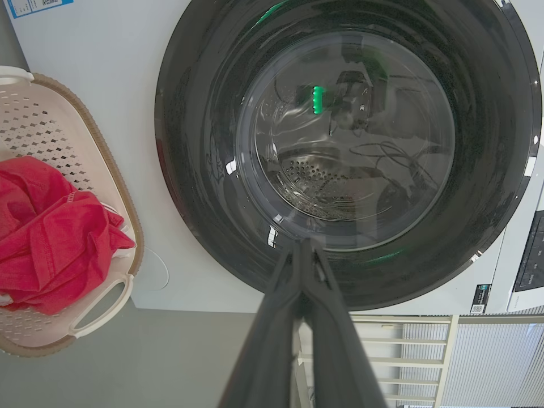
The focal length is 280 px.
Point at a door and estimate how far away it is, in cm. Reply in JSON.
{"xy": [197, 187], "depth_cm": 36.8}
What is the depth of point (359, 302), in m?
0.41
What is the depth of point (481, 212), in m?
0.33
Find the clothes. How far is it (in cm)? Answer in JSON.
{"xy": [21, 227], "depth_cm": 27.6}
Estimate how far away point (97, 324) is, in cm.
32.7
